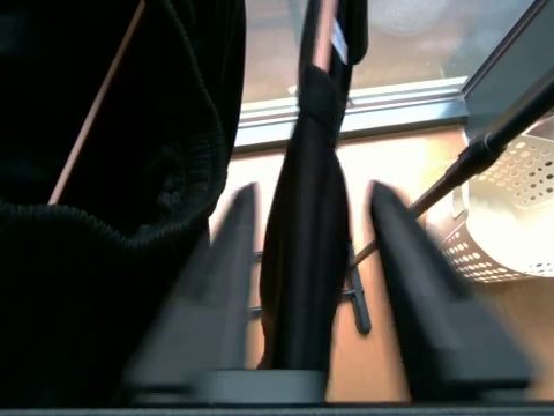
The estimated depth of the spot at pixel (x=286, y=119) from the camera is 1.4 m.
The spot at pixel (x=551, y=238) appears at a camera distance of 1.1 m.
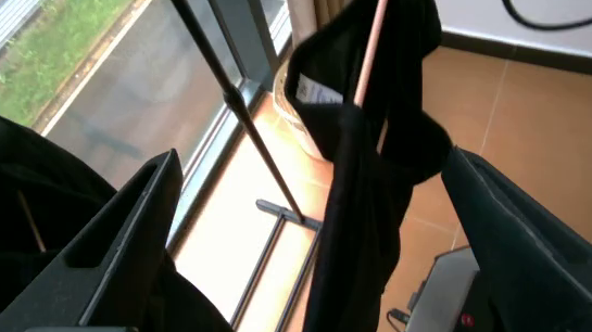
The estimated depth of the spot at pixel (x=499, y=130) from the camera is 1.4 m.
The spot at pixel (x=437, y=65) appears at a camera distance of 1.6 m.
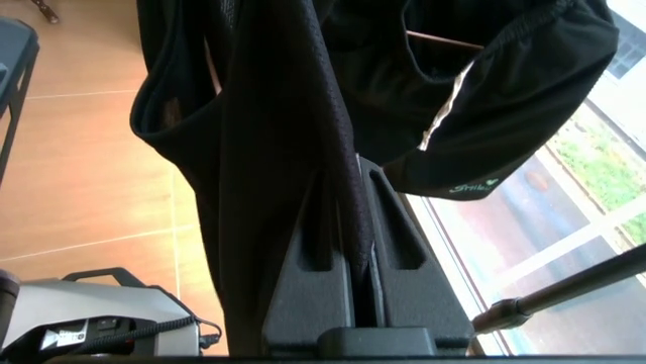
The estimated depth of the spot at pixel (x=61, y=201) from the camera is 1.3 m.
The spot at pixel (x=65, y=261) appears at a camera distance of 1.2 m.
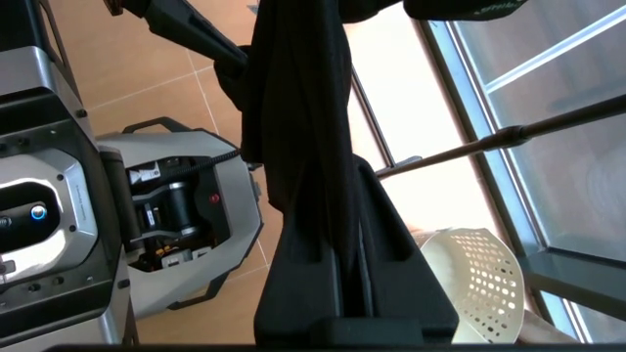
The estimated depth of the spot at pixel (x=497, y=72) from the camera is 1.3 m.
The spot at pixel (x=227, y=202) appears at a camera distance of 1.0 m.
